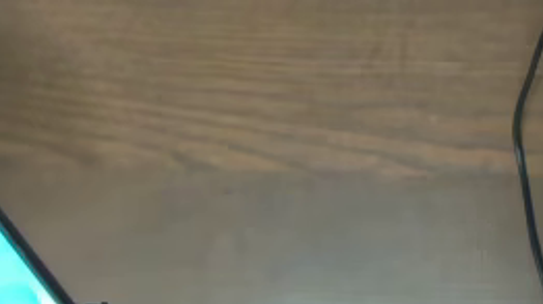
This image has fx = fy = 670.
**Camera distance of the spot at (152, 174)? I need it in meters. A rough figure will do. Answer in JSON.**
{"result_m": 0.57}

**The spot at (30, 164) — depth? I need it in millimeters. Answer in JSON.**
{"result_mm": 602}

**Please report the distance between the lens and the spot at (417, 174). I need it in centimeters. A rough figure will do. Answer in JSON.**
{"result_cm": 50}

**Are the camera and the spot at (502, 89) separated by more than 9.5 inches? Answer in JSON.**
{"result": true}

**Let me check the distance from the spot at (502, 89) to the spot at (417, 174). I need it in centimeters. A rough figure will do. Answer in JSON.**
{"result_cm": 9}

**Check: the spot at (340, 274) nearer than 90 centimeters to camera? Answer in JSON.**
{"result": true}

